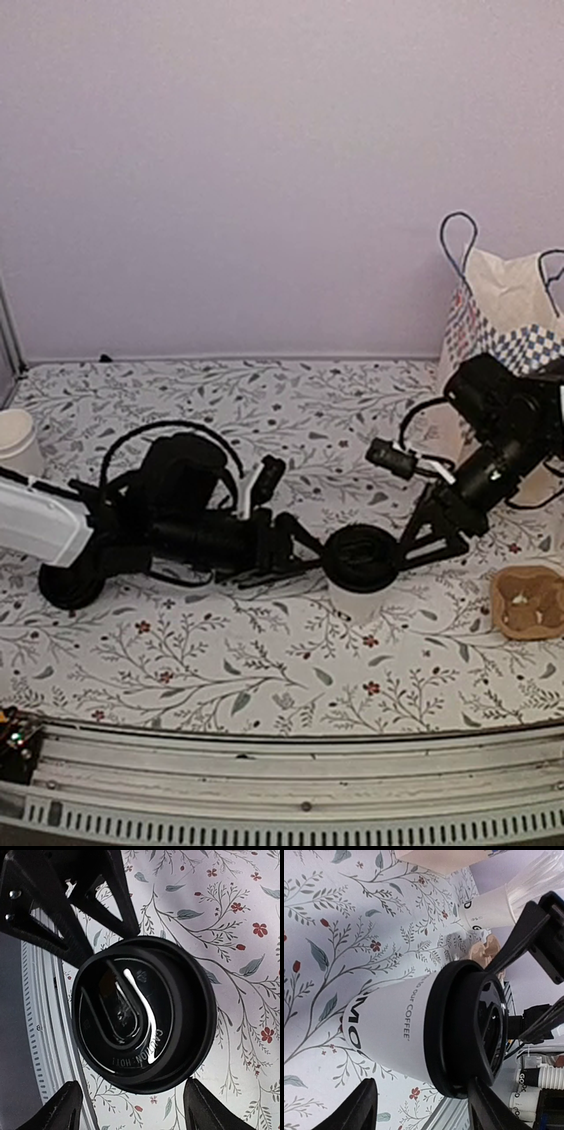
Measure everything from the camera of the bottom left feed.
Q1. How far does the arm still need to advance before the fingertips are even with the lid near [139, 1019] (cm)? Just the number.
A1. 1.4

